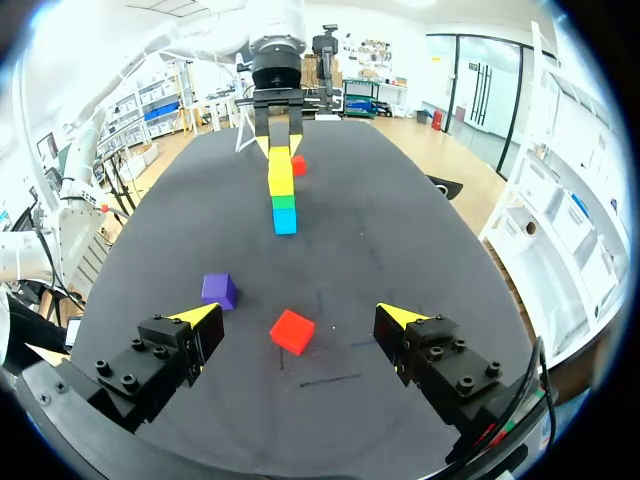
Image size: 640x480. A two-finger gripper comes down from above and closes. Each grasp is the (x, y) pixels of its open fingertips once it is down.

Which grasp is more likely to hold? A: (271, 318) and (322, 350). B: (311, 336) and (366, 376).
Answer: A

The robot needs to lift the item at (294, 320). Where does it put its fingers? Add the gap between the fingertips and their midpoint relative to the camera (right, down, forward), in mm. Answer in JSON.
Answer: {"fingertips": [[271, 324], [317, 349]], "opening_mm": 53, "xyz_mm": [-12, 102, 189]}

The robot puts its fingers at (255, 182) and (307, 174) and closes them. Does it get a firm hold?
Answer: Yes

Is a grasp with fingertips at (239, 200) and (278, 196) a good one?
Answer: No

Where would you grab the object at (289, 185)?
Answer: [[264, 181], [299, 177]]

